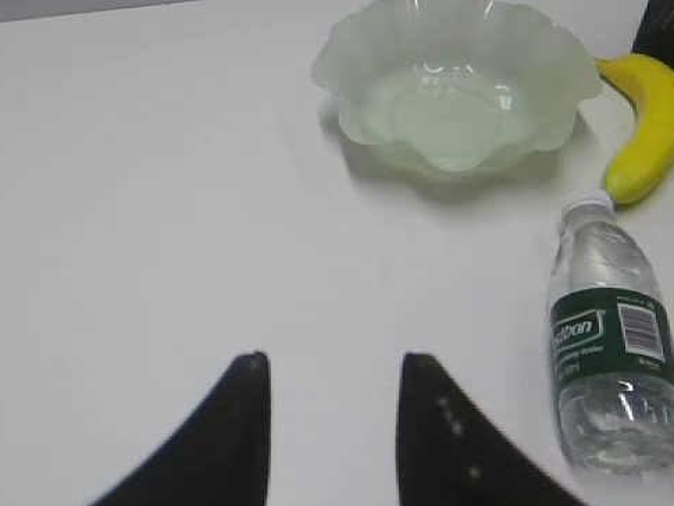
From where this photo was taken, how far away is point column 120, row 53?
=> Maybe 0.625 m.
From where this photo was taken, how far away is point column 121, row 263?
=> Maybe 0.459 m.
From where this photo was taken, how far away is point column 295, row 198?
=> Maybe 0.499 m.
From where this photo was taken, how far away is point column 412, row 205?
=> Maybe 0.492 m.
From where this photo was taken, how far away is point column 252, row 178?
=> Maybe 0.512 m.
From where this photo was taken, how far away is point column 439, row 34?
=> Maybe 0.577 m.
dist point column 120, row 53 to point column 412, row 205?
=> Best guess: 0.325 m.
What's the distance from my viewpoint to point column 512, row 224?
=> I'd estimate 0.479 m.
